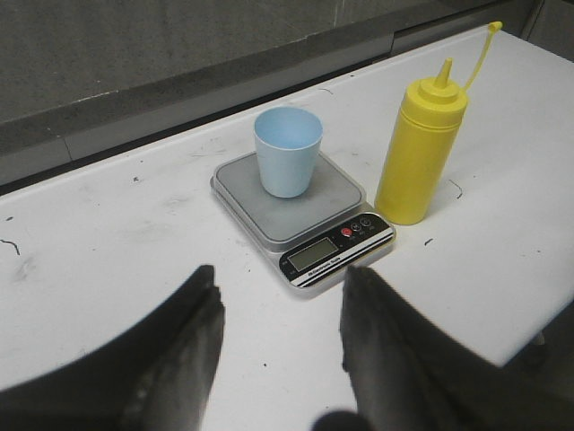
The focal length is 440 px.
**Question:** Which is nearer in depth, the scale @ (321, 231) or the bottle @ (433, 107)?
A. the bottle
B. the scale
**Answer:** A.

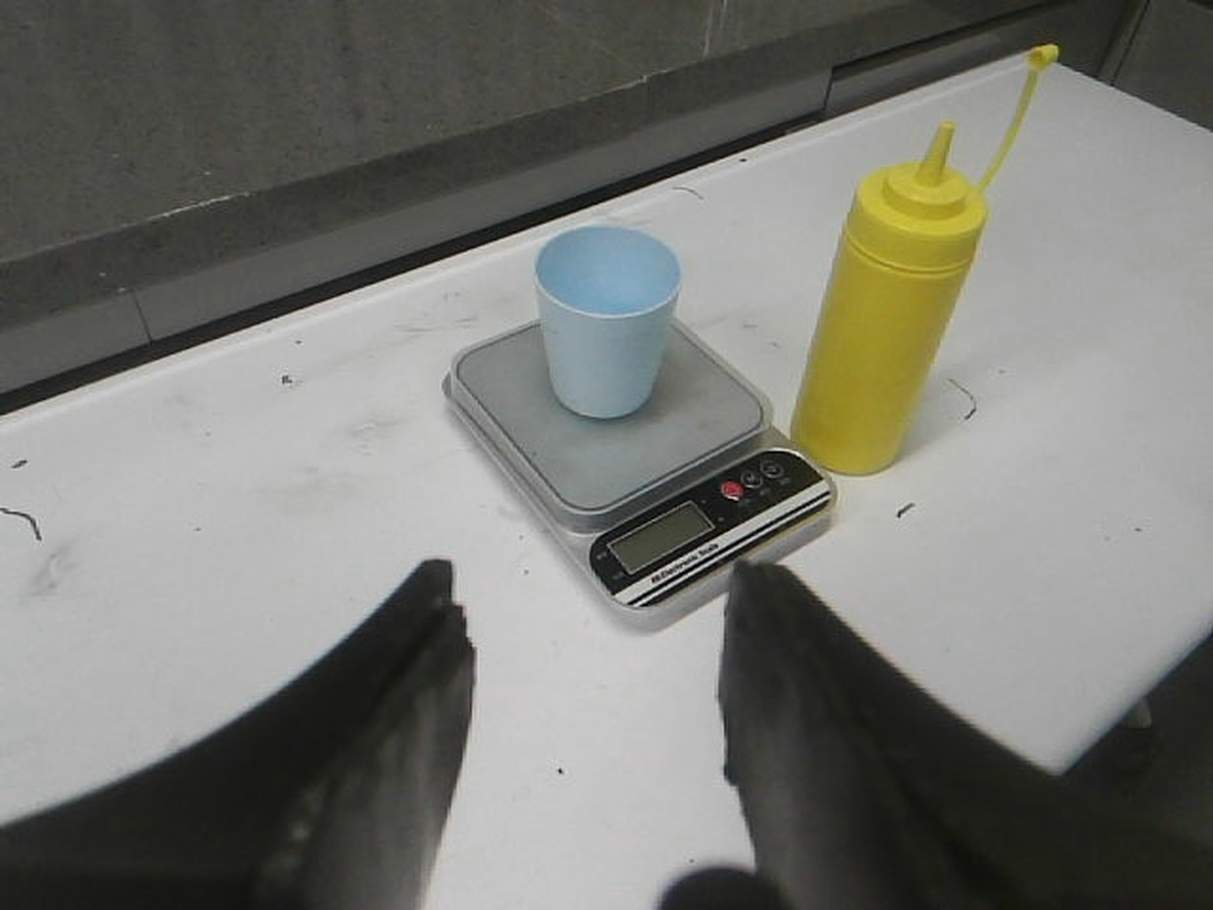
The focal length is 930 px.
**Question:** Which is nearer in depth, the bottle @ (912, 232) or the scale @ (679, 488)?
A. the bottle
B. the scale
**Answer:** A.

